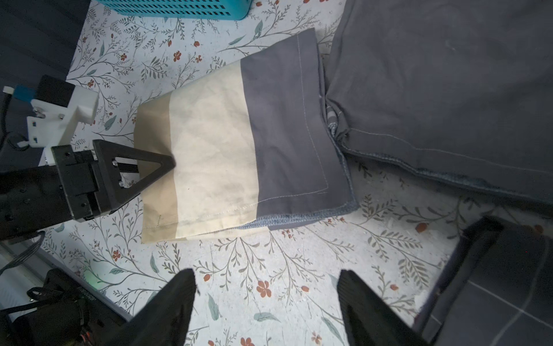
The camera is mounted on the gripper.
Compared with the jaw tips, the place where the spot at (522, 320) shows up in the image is lower.
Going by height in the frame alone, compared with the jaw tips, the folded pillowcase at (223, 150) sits higher.
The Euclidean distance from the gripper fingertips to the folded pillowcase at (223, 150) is 164 mm.
